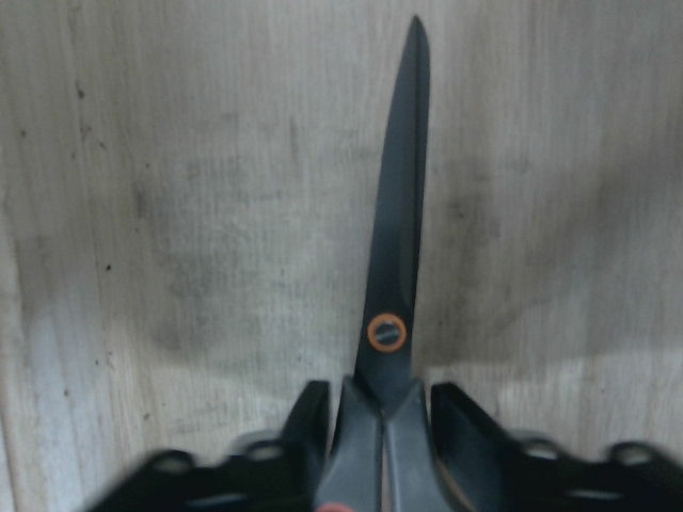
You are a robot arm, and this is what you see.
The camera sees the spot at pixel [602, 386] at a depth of 16 centimetres.
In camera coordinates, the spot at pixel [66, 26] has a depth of 14 centimetres.
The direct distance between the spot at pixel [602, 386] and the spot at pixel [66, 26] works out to 20 centimetres.
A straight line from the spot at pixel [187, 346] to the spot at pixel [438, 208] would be 9 centimetres long.
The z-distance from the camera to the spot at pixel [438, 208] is 15 centimetres.
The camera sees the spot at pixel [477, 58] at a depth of 14 centimetres.
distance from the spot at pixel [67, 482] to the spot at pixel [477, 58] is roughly 17 centimetres
